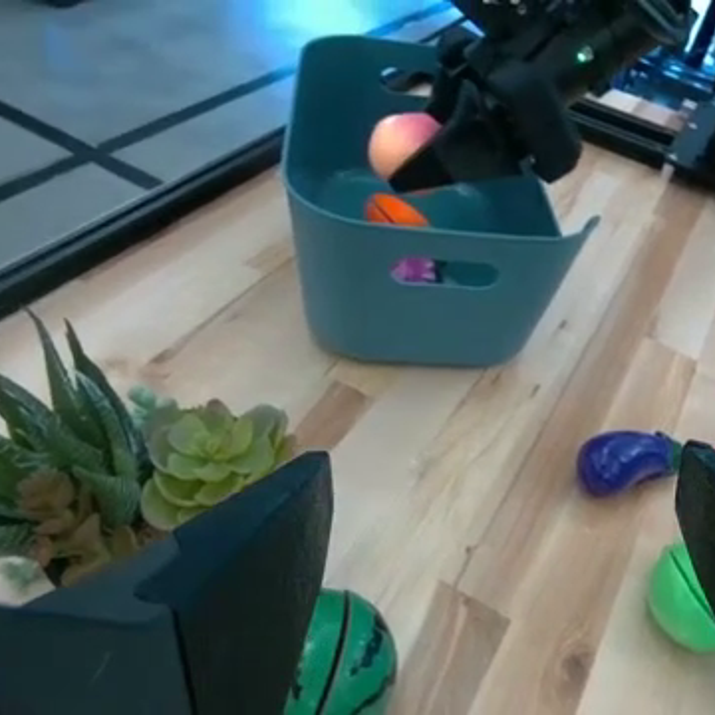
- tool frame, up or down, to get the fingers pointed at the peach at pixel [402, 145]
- You'd move up.
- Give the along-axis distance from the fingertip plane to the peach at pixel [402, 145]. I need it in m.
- 0.320 m or so.
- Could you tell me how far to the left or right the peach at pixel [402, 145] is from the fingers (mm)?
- Best guess: 35 mm to the left.
